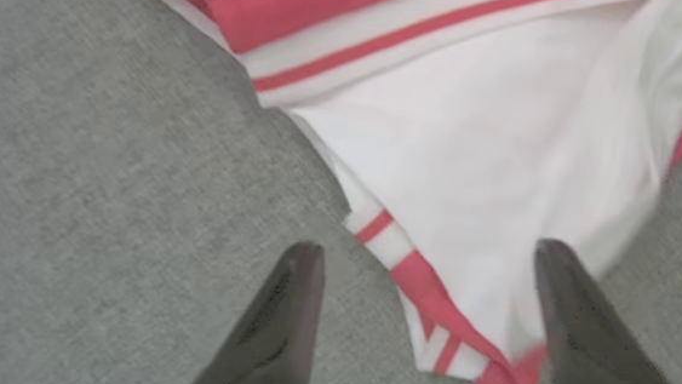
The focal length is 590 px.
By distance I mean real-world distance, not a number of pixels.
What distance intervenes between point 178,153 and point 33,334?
0.181 feet

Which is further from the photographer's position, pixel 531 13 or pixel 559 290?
pixel 531 13

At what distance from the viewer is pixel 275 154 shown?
0.16 metres

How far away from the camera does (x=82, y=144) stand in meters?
0.16

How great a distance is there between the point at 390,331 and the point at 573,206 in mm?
58

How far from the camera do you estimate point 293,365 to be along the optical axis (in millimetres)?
85

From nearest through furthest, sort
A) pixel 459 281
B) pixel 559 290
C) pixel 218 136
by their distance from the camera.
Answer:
pixel 559 290, pixel 459 281, pixel 218 136

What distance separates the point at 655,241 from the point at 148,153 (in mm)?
146

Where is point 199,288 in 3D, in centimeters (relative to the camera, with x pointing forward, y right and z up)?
(15.4, -3.5, -2.4)

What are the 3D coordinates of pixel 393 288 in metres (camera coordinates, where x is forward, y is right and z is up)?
(0.157, 0.014, -0.026)

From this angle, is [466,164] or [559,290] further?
[466,164]

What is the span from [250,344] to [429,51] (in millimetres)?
99

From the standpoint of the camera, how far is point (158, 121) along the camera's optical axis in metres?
0.16

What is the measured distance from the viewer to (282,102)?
0.15 m

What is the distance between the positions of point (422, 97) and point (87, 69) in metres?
0.09

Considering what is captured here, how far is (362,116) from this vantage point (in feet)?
0.49

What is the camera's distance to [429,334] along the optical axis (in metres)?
0.15

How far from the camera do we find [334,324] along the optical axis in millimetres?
154

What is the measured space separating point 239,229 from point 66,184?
44 millimetres

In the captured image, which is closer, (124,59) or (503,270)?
(503,270)

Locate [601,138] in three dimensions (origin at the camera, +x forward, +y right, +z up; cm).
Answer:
(14.8, 6.8, 1.4)

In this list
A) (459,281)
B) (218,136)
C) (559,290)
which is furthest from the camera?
(218,136)

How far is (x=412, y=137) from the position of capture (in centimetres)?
14.7
